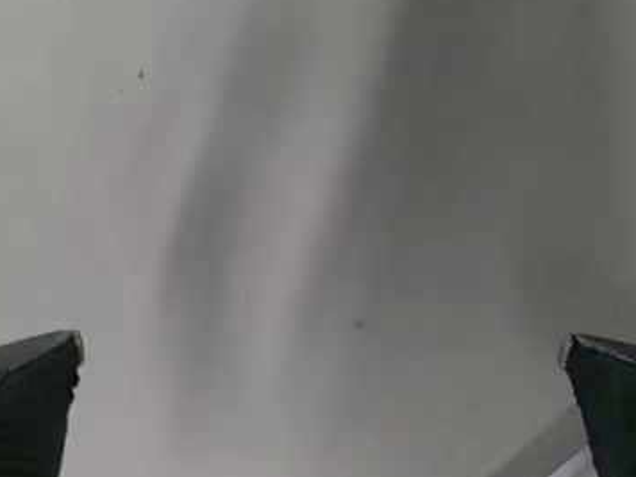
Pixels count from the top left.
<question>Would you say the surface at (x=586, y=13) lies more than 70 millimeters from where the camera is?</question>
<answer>Yes</answer>
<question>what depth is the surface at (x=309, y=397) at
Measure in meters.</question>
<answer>0.136 meters</answer>
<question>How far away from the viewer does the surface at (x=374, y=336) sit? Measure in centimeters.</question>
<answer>13.3 centimeters</answer>
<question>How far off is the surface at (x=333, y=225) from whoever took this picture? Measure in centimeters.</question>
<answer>14.2 centimeters</answer>
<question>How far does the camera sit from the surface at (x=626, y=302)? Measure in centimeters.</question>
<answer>11.5 centimeters</answer>
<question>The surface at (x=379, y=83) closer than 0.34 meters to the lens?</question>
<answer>Yes</answer>
